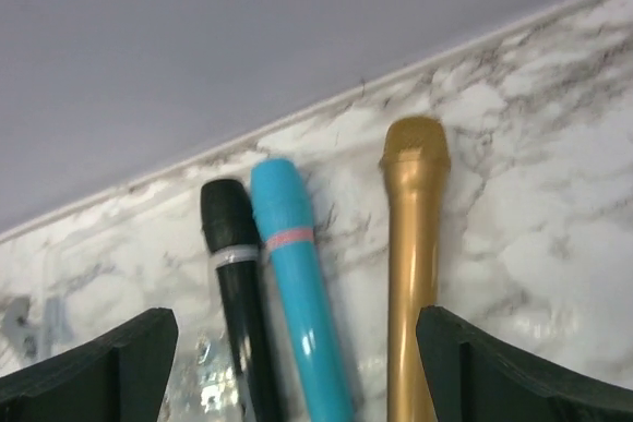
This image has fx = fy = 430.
Question: Numbering them 1 and 2 from the right in this photo, which gets number 1, the black microphone at (231, 237) or the gold microphone at (414, 163)?
Answer: the gold microphone

Question: If the image were rotated 180 degrees, which side would the gold microphone at (414, 163) be on, left or right?
Answer: left

Question: Suppose the gripper picks items starting from the bottom of the frame and working up. Which of the black microphone at (231, 237) or the gold microphone at (414, 163) does it pick second?
Answer: the gold microphone

Question: Printing this photo line by line beginning at the top, would the gold microphone at (414, 163) start printing earlier than the black microphone at (231, 237)?
Answer: yes

